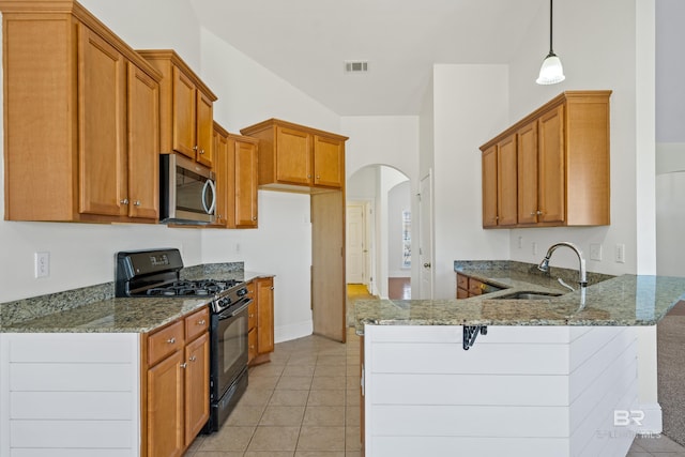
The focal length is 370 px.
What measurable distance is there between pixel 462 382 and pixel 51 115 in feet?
6.49

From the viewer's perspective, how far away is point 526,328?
1.35 meters

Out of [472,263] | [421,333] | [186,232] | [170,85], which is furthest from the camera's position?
[472,263]

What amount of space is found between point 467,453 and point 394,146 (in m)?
4.59

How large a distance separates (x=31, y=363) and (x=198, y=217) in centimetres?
133

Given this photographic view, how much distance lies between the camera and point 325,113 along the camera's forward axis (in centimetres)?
517

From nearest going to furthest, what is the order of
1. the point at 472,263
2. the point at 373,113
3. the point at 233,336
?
the point at 233,336 → the point at 472,263 → the point at 373,113

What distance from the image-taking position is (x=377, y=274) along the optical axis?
7.38 meters

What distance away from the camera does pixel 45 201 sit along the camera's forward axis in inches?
62.8

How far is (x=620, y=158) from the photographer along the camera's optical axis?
2457mm

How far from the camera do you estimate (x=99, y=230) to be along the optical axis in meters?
2.23

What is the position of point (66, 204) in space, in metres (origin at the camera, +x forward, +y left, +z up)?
(1.59, 1.17, 0.10)

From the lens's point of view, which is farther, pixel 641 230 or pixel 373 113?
pixel 373 113

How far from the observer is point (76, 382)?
1571mm

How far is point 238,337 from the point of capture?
2.85m

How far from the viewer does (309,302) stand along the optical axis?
15.8 feet

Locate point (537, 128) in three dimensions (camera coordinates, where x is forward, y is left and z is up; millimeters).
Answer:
(2980, -1562, 796)

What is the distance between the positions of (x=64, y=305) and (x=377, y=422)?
1698 millimetres

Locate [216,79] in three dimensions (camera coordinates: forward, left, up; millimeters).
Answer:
(3998, 1349, 1596)

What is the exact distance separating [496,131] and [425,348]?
3608 mm

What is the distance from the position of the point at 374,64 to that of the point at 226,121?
5.92 ft

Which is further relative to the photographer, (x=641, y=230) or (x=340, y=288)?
(x=340, y=288)

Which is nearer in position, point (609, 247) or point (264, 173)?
point (609, 247)
